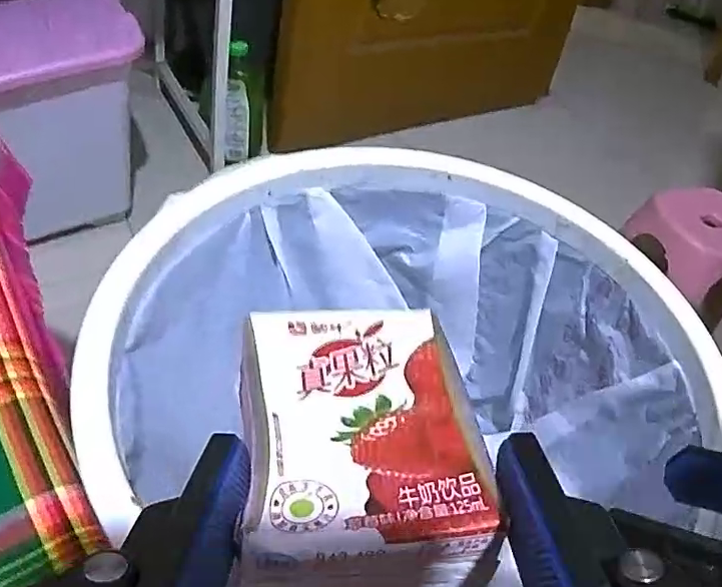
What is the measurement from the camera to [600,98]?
1.658m

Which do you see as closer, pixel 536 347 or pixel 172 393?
pixel 172 393

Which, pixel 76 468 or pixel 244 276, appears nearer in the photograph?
pixel 76 468

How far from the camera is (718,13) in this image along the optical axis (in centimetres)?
278.9

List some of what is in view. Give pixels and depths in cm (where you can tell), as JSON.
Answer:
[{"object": "pink-lidded storage box", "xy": [13, 59], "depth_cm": 69.4}, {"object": "white bin", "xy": [582, 208]}, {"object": "strawberry milk carton", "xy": [374, 416], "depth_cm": 12.5}]

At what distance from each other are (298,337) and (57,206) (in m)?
0.859

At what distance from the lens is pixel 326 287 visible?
0.989ft

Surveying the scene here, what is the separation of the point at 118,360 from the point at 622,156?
1489 mm

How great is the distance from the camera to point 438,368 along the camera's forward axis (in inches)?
5.39

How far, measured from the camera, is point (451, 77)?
1.275 meters

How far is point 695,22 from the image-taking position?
278.6 cm

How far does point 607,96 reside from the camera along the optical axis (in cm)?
167.9

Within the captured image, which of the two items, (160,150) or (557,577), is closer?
(557,577)

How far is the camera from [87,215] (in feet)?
2.972

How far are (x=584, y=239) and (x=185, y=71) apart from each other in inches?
43.50

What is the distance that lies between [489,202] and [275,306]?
0.370 ft

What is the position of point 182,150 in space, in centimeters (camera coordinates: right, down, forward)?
(-34.4, -27.4, 113.1)

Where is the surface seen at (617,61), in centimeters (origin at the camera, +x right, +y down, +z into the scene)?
(91.0, -82.6, 195.0)
